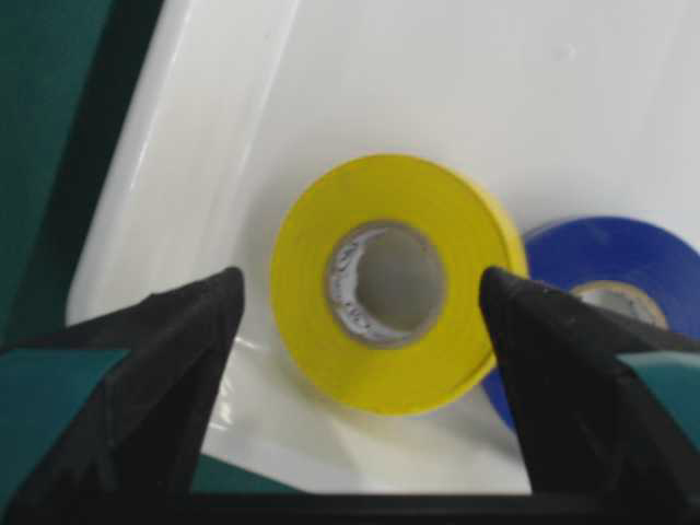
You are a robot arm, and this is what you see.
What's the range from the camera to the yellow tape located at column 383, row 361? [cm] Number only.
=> 19.6
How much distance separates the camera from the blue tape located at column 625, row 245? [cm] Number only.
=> 20.0
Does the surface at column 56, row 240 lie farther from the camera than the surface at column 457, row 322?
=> yes
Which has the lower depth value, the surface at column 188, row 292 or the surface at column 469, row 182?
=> surface at column 188, row 292
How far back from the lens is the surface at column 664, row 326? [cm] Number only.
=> 20.1
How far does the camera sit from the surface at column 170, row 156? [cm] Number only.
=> 20.1
